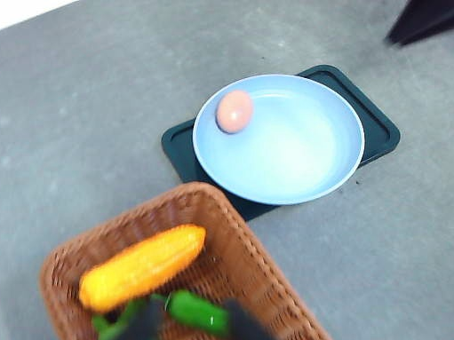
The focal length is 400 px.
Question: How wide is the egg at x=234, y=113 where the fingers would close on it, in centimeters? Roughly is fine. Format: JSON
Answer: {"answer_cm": 5}

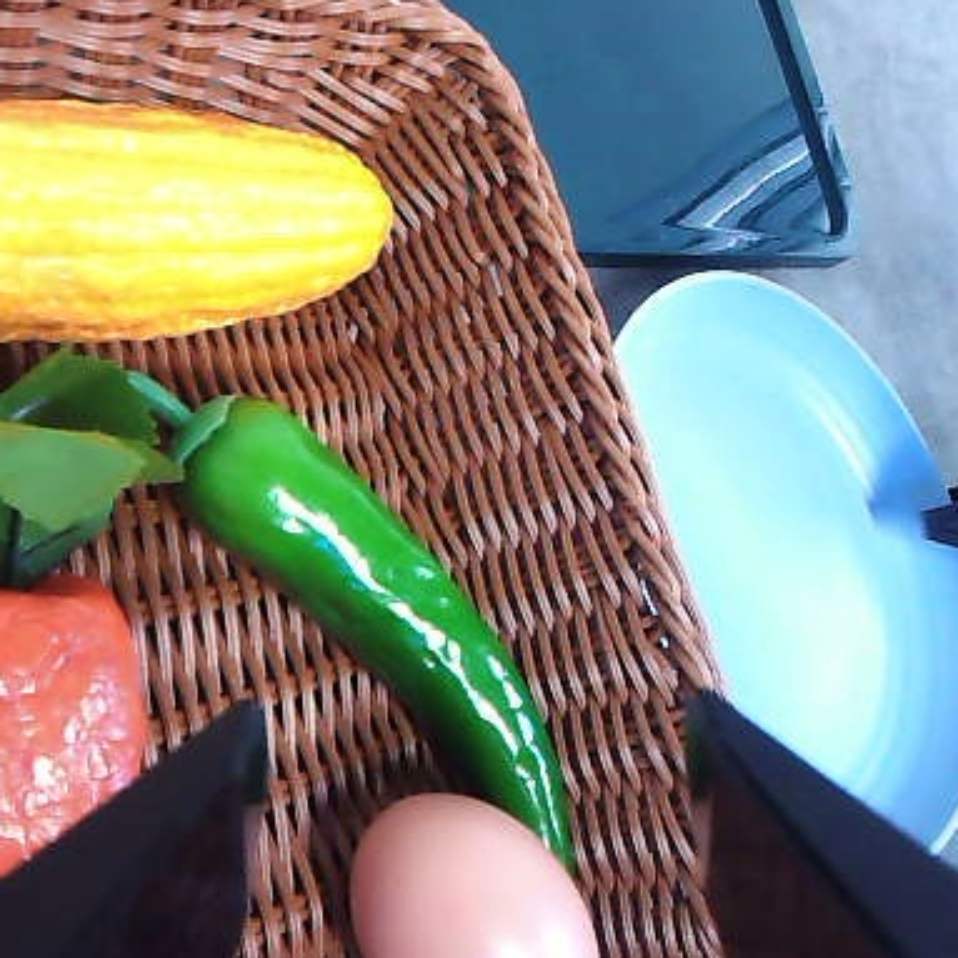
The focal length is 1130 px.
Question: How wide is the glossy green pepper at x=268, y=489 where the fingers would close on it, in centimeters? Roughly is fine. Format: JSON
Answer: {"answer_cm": 3}

